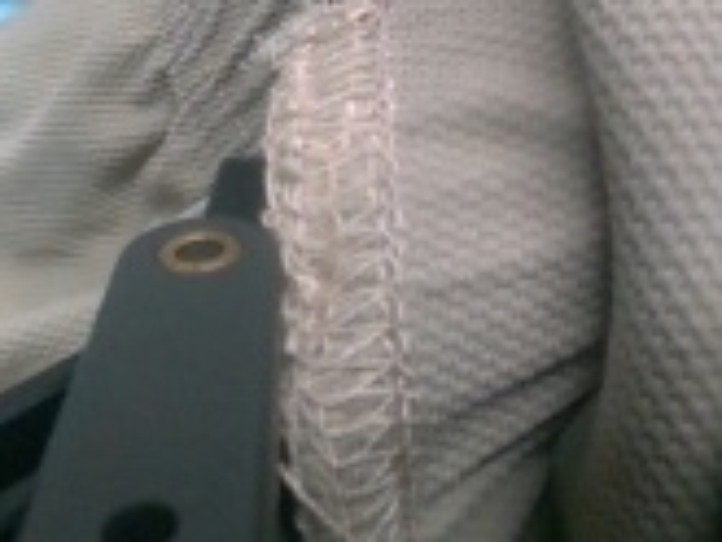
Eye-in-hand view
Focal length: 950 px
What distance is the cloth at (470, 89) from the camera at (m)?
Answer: 0.086 m.
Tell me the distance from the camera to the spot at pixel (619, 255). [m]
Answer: 0.079 m.
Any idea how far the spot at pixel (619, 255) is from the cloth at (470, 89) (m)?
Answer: 0.021 m.
